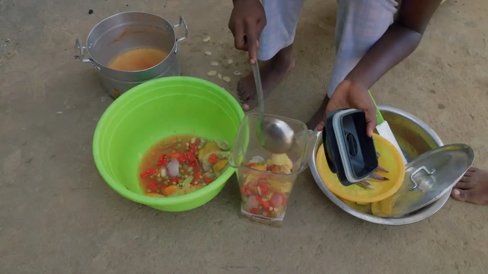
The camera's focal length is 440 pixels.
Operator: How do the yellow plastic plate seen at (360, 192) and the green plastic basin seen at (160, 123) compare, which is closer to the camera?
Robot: The nearer one is the yellow plastic plate.
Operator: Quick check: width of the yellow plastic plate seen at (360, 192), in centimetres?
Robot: Approximately 19.6 centimetres.
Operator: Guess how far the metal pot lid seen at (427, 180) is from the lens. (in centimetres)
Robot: It's about 106.2 centimetres away.
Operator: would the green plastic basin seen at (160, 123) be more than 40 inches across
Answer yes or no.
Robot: No.
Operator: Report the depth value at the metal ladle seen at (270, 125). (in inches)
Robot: I'd estimate 40.6 inches.
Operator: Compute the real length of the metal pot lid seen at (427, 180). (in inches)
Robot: Looks like 10.6 inches.
